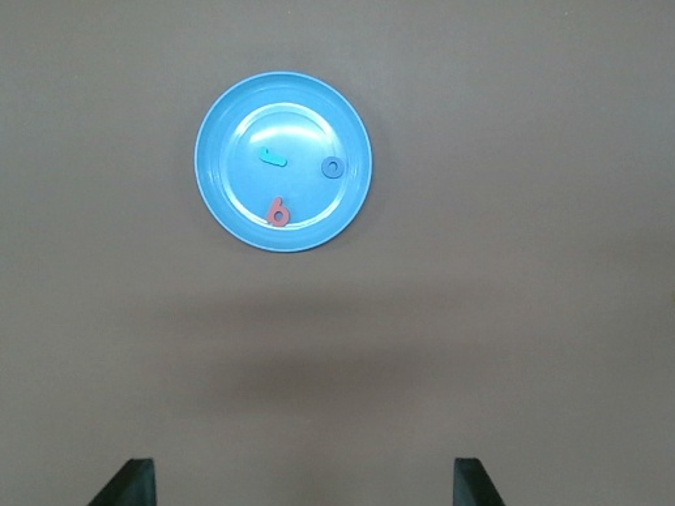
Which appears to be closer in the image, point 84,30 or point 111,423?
point 84,30

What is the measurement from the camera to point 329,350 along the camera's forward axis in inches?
24.76

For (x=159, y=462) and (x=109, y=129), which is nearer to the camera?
(x=109, y=129)

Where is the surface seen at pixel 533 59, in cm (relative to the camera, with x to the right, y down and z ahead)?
(22.4, -22.1, 58.6)

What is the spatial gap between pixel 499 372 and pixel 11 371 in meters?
0.615

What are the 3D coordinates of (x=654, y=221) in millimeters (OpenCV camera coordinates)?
(391, -39, 620)

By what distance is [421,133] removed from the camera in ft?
1.950

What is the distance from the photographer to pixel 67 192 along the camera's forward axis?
589 millimetres

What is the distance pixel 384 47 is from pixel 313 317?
324 mm

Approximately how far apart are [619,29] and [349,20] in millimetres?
309

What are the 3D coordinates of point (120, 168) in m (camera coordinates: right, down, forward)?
(-0.250, -0.097, 0.587)

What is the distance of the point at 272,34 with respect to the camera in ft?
1.877

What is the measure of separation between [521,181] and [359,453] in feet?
1.310

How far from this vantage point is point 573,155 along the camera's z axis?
605 mm

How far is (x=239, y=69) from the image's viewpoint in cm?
57.6

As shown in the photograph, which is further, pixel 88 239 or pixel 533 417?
pixel 533 417

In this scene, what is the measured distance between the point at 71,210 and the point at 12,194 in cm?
6.8

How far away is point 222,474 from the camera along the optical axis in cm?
64.9

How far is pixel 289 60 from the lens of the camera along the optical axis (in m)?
0.577

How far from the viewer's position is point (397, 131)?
0.593 meters

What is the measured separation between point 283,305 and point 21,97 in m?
0.378
